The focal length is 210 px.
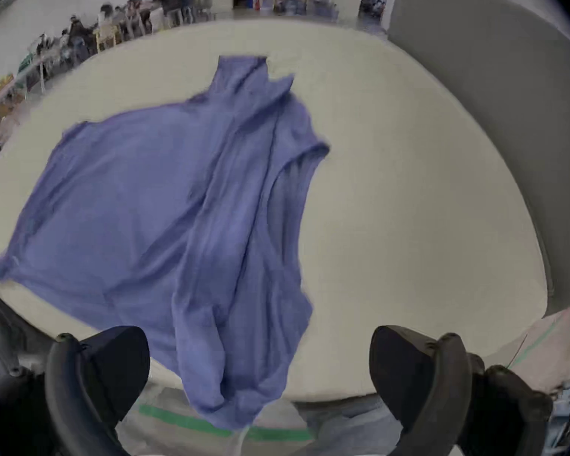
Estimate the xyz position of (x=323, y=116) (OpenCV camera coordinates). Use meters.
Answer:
(0.078, -0.212, 0.369)

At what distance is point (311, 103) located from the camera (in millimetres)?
362

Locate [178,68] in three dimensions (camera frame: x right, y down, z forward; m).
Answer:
(-0.267, -0.429, 0.413)

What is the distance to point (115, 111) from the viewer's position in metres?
0.321

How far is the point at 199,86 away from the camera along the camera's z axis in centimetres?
35.8

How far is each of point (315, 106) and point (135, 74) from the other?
0.556 meters

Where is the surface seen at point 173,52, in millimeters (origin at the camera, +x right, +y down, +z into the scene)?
(-361, -622, 501)

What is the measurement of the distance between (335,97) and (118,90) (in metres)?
0.556

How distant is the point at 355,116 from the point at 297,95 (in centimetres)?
11.9

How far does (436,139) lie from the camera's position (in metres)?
0.407

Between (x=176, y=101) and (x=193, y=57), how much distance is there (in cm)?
28.7

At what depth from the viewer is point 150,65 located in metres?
0.446

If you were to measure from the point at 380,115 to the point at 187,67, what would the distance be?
19.11 inches

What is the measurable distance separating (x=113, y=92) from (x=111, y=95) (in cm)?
1.8

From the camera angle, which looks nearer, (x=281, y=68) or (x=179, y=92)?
(x=179, y=92)

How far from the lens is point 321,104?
364 millimetres

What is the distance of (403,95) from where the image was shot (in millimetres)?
425

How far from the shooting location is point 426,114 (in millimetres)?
416

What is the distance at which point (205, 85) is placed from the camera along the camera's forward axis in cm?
35.9
